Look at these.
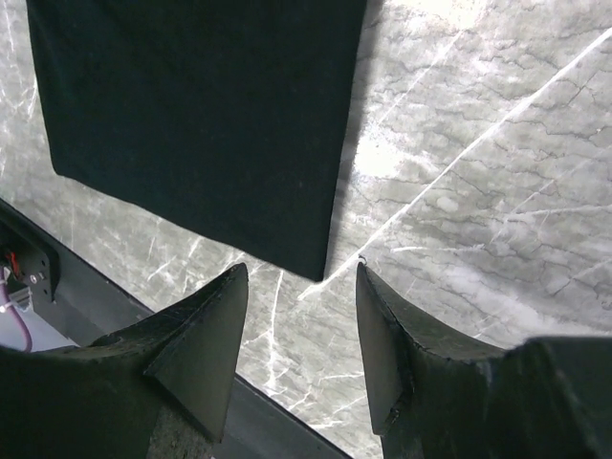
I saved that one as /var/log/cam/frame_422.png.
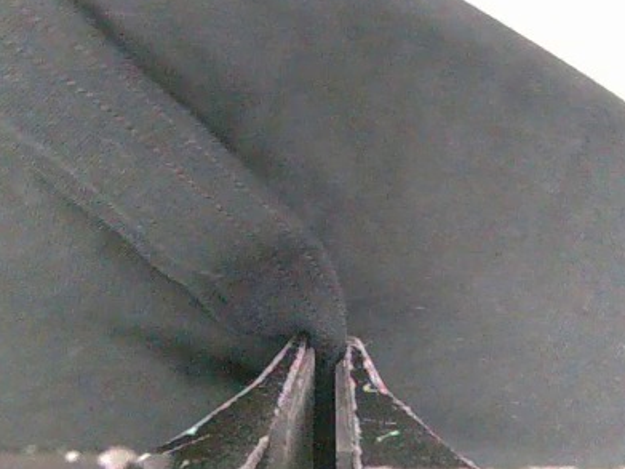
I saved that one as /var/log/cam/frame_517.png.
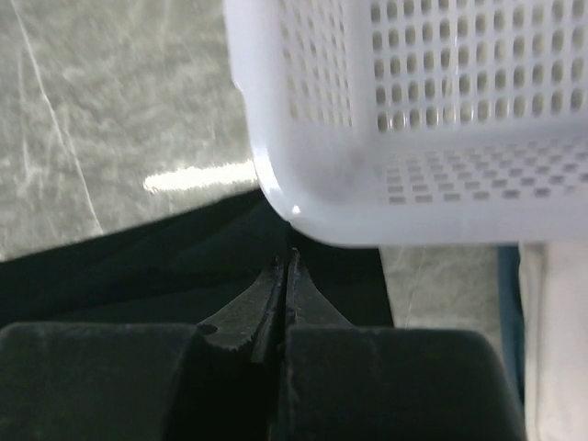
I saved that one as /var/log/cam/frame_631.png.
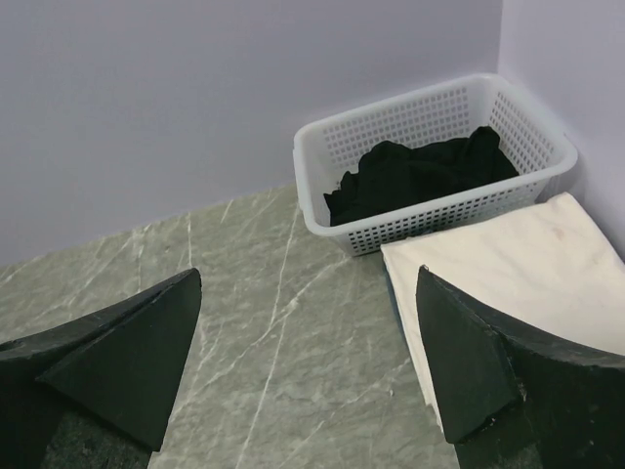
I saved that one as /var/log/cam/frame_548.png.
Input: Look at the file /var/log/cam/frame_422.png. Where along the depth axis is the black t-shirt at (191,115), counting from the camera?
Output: 9.4 inches
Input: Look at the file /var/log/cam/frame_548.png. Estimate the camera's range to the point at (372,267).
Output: 21.9 inches
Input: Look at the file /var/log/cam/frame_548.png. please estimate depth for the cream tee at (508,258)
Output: 17.4 inches
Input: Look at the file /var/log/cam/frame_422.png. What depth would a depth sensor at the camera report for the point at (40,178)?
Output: 14.0 inches
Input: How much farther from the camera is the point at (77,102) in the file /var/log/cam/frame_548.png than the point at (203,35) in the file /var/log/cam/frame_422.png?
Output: 15.0 inches
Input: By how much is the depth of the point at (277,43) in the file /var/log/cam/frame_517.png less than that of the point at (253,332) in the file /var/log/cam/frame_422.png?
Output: 5.4 inches
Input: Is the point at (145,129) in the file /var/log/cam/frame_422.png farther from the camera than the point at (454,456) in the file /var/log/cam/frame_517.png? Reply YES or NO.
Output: YES
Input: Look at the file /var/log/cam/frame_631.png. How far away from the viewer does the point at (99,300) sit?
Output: 11.8 inches
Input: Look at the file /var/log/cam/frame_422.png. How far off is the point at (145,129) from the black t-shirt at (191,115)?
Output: 1.9 inches
